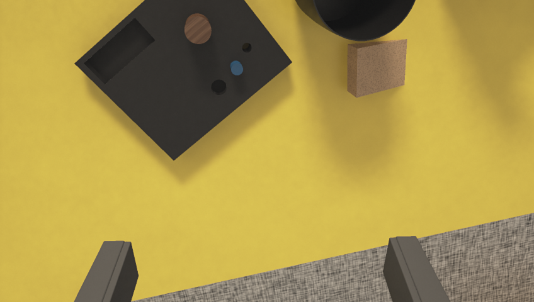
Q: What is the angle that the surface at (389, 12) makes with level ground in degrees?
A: 88
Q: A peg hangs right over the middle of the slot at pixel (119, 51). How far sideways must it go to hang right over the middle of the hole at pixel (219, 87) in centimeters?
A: 9
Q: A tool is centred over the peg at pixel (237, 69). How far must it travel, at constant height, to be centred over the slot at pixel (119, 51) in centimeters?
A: 10
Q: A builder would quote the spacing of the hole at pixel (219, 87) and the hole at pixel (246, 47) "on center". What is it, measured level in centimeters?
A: 4
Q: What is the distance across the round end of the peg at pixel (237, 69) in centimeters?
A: 1
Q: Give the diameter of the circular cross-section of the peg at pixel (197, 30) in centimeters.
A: 2
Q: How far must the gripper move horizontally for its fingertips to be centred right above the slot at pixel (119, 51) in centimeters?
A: 8
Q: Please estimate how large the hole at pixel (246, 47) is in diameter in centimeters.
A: 1
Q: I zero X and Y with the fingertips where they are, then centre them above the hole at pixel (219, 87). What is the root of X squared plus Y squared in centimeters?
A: 3
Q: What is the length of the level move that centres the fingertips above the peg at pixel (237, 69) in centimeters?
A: 2
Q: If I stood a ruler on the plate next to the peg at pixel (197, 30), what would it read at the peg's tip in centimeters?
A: 3
